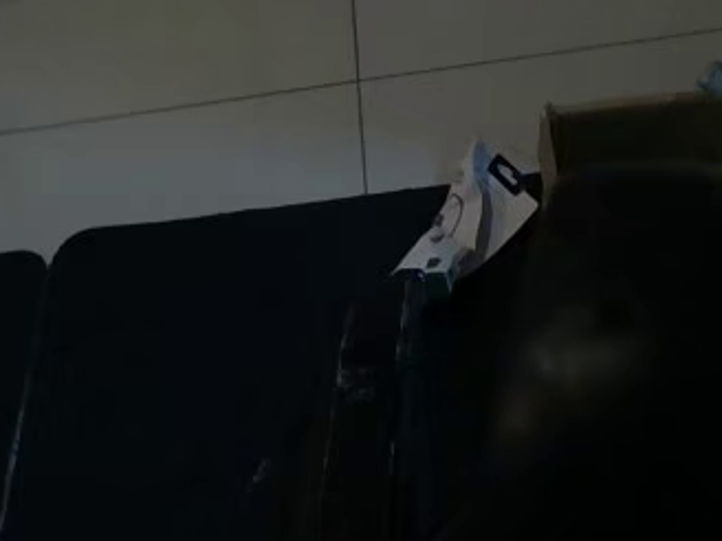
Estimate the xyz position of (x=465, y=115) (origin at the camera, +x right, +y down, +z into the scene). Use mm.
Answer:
(106, -155, 864)

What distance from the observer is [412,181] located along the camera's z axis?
0.830 metres

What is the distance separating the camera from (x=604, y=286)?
109 mm

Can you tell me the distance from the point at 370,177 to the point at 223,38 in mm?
278

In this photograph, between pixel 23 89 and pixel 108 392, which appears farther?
pixel 23 89

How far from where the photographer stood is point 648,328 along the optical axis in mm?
107

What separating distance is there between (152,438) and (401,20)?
51.3cm

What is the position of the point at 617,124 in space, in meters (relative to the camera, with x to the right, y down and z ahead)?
(0.194, -0.110, 0.638)

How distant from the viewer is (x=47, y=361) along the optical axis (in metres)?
0.779

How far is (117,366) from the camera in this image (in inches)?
30.04

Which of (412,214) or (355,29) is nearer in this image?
(412,214)

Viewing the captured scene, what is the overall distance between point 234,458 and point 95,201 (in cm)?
33.2

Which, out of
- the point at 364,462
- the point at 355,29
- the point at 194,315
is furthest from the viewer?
the point at 355,29

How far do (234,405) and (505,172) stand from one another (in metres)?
0.305

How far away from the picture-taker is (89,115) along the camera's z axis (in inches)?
37.79

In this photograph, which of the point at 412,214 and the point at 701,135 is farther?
the point at 412,214

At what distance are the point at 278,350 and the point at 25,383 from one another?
0.216 metres

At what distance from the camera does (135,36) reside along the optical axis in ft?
3.334

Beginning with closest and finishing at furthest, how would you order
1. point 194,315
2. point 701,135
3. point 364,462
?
point 364,462
point 701,135
point 194,315

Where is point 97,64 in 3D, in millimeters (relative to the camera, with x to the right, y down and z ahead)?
(-293, -232, 1000)

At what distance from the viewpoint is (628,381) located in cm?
10.0

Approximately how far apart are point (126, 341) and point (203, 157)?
218mm

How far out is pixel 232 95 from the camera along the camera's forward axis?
3.079 ft
